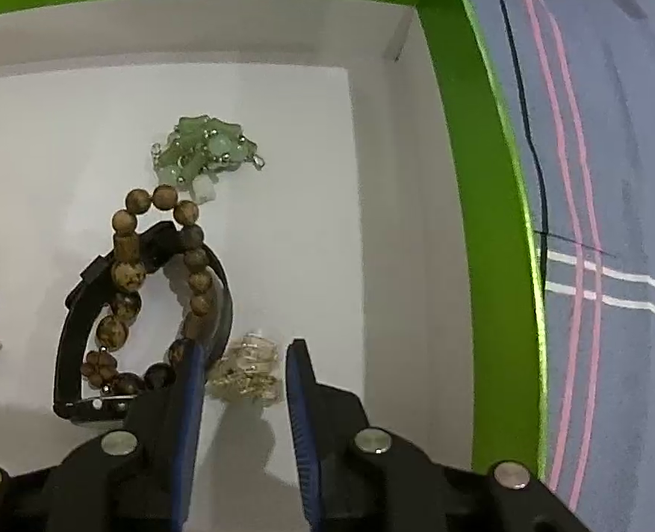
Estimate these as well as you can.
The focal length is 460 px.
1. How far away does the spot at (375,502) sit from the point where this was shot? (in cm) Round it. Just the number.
7
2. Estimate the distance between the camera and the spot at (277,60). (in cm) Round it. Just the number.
19
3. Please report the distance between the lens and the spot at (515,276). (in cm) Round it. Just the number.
11
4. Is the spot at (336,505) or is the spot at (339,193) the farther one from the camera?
spot at (339,193)
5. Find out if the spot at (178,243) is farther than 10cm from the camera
Yes
